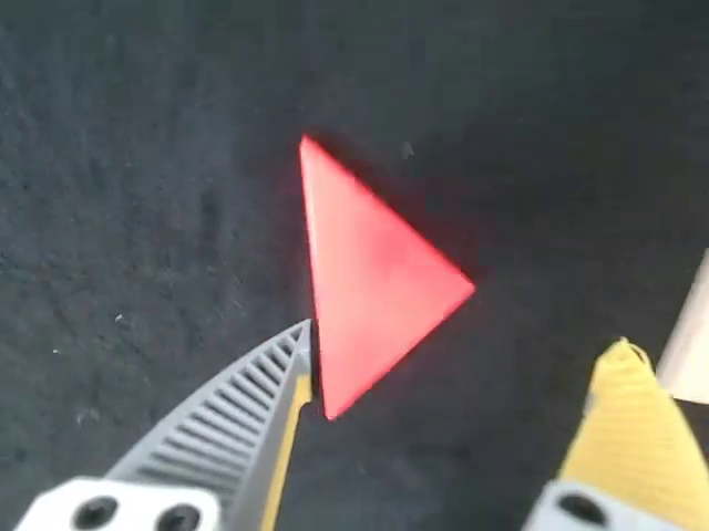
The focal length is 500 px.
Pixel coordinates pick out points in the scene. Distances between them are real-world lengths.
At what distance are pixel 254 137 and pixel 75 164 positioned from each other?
0.056 m

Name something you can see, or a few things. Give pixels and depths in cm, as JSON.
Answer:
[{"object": "black cloth", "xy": [133, 166], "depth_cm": 15.5}]

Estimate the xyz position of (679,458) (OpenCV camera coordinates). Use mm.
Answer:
(57, 34, 85)

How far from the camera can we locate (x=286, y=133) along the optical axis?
15.0 cm

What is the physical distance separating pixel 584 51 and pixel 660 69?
2.3 centimetres

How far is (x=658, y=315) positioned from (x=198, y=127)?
15.9cm

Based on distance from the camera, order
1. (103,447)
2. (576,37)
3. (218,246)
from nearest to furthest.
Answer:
(576,37)
(218,246)
(103,447)

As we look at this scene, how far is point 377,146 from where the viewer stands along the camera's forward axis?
0.151 m

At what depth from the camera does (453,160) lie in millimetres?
151

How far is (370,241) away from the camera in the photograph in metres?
0.145

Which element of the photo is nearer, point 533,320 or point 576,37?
point 576,37

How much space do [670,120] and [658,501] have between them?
0.375 feet

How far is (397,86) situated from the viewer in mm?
146

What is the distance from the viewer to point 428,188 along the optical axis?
0.154 m

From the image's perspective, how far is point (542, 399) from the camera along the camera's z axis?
179 mm

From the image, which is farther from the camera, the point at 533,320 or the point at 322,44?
the point at 533,320

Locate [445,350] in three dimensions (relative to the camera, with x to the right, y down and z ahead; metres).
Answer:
(0.035, 0.031, 0.172)

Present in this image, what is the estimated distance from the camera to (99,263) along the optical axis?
0.164 meters
